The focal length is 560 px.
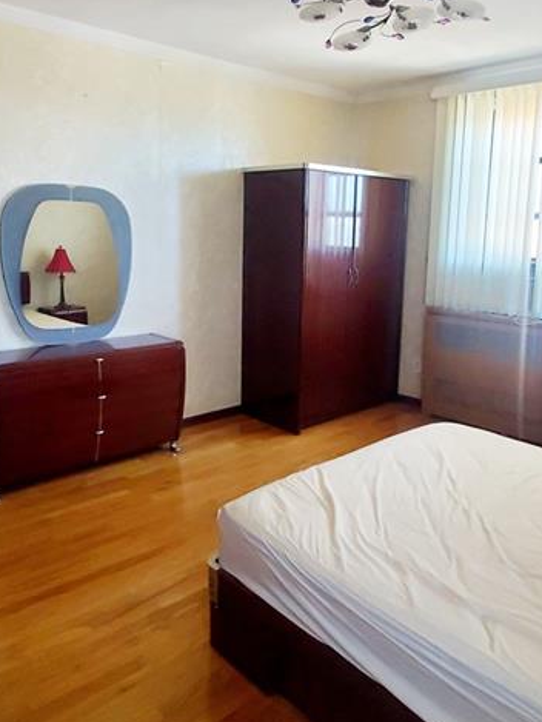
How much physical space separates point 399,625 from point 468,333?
2993 mm

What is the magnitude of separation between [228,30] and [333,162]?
5.92 feet

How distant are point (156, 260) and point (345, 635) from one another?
8.88ft

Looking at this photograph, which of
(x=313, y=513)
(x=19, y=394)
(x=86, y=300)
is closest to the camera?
(x=313, y=513)

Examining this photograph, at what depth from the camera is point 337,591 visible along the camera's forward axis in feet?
5.23

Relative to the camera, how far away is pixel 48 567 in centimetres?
247

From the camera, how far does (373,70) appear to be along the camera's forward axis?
3.85 meters

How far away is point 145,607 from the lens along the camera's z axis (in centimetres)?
225

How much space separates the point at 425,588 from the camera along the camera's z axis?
158cm

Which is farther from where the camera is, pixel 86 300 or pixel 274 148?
pixel 274 148

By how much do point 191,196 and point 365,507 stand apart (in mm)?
2573

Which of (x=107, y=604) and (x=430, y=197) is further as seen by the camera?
(x=430, y=197)

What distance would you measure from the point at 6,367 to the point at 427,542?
215 centimetres

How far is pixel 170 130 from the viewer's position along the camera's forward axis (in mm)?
3554

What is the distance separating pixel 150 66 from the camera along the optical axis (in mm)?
3369

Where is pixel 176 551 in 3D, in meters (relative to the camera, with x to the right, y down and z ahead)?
(-0.42, 0.82, 2.60)

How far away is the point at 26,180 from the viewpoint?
3.03m

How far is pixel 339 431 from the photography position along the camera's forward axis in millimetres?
4070

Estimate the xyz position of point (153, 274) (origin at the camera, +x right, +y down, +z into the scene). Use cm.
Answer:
(-79, -59, 371)

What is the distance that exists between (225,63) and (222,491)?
285cm

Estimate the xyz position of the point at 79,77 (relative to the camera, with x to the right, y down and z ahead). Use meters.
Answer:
(-1.13, -1.67, 3.09)

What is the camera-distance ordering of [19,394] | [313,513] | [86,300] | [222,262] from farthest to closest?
[222,262] > [86,300] > [19,394] > [313,513]

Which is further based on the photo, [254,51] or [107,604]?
[254,51]
